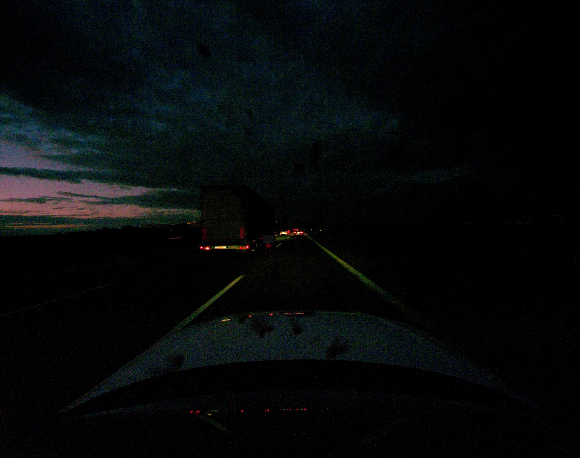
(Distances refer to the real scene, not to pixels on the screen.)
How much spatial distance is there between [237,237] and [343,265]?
514 cm

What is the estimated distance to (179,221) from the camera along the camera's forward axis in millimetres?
10407

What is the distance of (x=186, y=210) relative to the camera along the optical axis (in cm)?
1042

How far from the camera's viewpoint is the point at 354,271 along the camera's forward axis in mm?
7609

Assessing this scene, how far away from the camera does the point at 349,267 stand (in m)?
8.38

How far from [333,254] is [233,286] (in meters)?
7.79

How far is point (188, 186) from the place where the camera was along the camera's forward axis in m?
10.5

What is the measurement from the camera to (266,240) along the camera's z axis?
69.5 feet

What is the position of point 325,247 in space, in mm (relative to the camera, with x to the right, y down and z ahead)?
(2611, 1570, 17922)

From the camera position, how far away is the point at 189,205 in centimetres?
1051

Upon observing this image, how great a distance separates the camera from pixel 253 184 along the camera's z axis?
10.5 meters

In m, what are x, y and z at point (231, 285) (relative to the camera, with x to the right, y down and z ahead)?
(-1.70, 1.55, 5.88)

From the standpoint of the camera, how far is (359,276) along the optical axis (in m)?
6.85

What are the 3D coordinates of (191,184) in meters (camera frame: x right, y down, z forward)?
(-4.94, -2.04, 10.42)

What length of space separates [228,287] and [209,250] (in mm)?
5421
